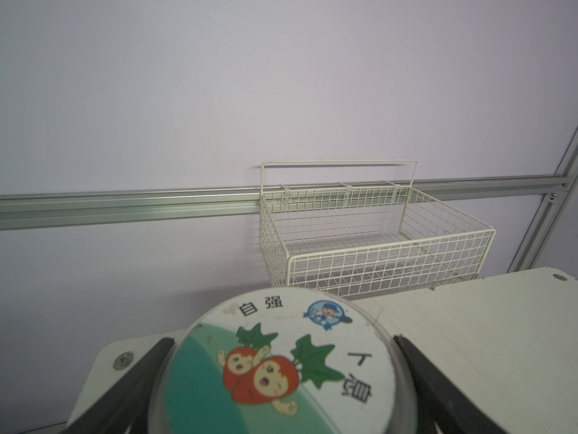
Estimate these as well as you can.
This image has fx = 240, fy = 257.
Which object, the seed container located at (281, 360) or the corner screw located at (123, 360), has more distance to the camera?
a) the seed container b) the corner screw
b) the corner screw
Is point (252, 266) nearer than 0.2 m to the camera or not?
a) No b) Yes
a) No
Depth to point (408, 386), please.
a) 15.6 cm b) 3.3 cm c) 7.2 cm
c) 7.2 cm
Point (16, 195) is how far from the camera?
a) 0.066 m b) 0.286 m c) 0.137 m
b) 0.286 m
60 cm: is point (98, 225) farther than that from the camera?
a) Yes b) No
b) No
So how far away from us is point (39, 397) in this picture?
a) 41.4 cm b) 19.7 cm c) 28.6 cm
a) 41.4 cm
